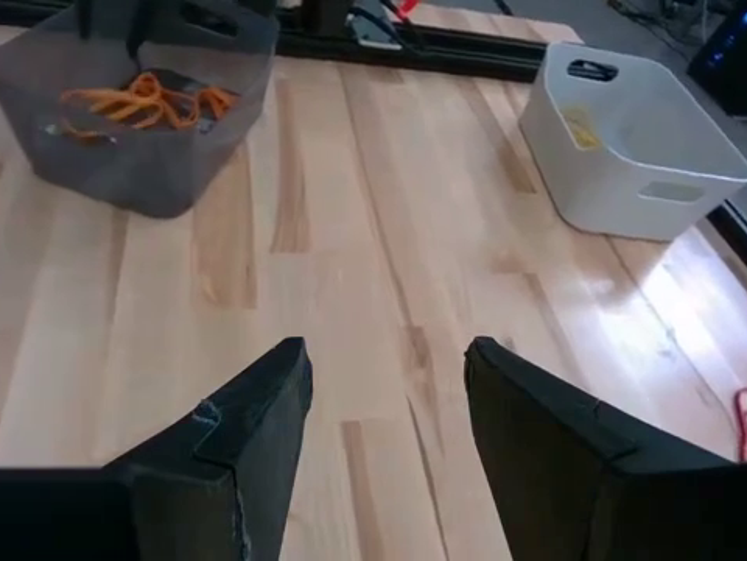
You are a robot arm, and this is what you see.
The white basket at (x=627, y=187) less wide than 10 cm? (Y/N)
N
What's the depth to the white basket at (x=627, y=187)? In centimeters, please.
Roughly 40.3 cm
